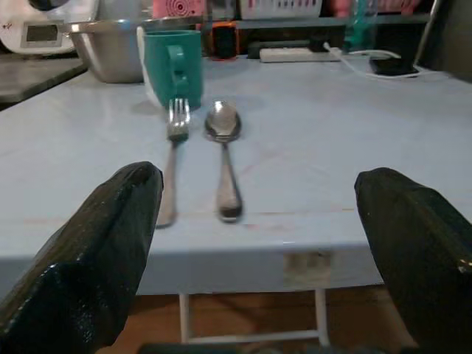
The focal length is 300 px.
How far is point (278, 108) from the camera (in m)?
0.40
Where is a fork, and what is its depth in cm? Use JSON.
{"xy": [179, 110], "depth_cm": 35.8}
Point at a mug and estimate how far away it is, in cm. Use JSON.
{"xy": [169, 53], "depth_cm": 35.1}
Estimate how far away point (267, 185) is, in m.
0.24
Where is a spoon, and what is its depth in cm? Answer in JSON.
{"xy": [223, 122], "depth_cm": 32.1}
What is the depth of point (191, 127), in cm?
34.9
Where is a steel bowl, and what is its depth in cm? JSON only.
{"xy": [105, 44], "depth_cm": 52.9}
